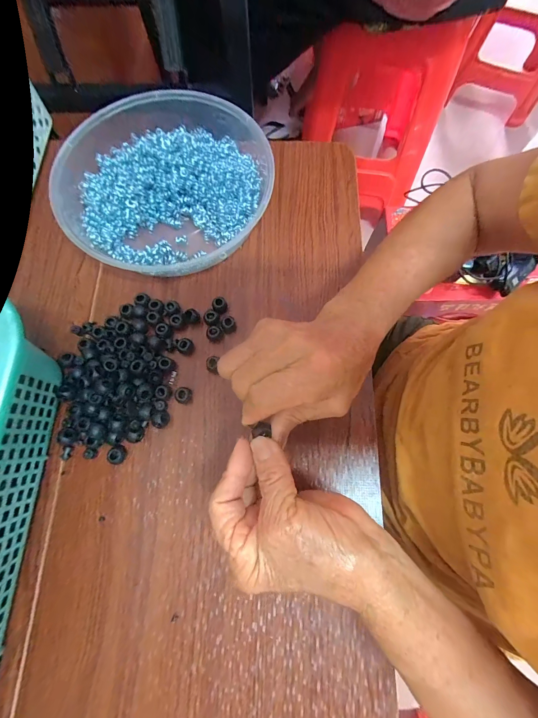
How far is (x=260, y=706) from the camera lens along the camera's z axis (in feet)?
0.711

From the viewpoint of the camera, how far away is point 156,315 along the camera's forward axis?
289 millimetres

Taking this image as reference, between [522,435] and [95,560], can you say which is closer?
[522,435]

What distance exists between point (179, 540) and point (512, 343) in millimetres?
298

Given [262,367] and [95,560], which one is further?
[95,560]

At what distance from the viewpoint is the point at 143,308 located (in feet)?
0.957

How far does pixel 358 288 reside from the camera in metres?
0.231

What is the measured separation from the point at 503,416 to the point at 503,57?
73.72 inches

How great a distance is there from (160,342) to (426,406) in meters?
0.262

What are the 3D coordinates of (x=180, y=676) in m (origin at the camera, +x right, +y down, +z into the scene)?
(-0.067, 0.241, 0.221)

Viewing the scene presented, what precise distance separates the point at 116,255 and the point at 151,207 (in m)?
0.065

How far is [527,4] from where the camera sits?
3.647 feet

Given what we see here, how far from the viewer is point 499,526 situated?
184mm

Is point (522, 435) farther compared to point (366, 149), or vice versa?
point (366, 149)

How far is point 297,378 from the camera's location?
16.7 cm

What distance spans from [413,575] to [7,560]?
286 millimetres

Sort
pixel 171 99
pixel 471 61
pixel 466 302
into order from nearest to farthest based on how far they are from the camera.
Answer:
1. pixel 171 99
2. pixel 466 302
3. pixel 471 61

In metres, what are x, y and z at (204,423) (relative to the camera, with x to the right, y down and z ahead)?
(-0.063, 0.063, 0.282)

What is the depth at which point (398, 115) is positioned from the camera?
920 mm

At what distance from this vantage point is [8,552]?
0.216m

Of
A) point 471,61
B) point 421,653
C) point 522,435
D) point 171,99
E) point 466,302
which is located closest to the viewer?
point 421,653

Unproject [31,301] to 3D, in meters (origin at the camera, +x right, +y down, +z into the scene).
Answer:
(-0.250, -0.060, 0.307)

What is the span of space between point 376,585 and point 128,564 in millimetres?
203
